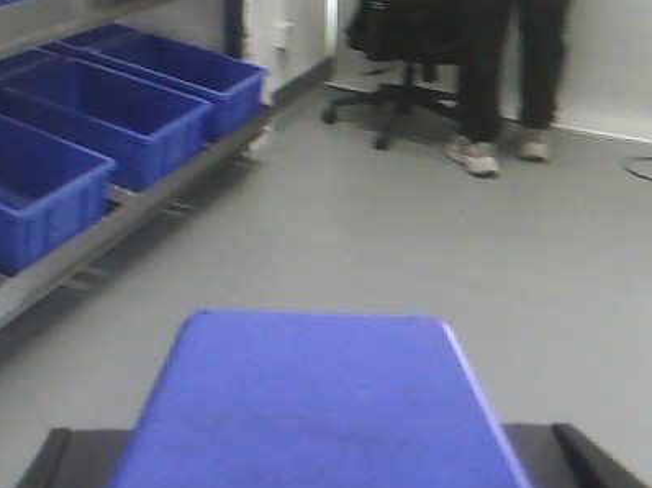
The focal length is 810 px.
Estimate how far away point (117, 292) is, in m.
2.034
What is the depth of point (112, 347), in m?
1.816
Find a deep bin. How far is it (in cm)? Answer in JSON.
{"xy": [79, 87], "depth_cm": 233.1}
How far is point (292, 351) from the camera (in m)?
0.106
